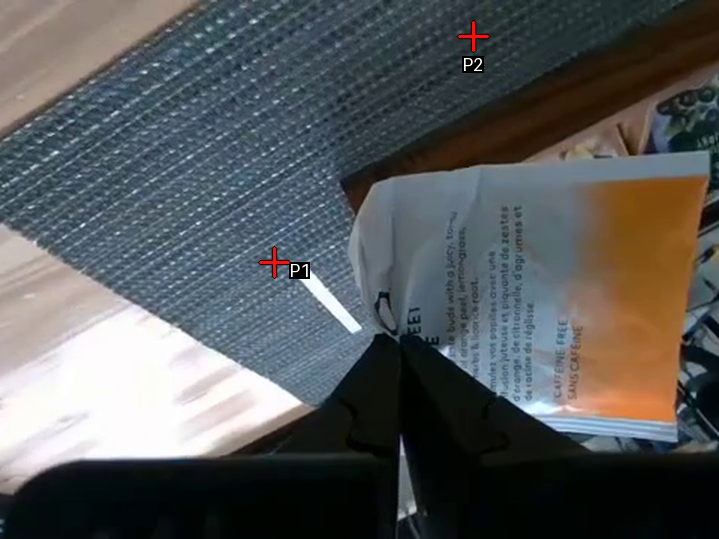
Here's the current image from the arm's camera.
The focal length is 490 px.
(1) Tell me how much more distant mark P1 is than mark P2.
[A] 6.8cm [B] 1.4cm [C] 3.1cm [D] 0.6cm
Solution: A
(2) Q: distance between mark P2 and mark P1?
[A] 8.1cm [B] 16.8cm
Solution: B
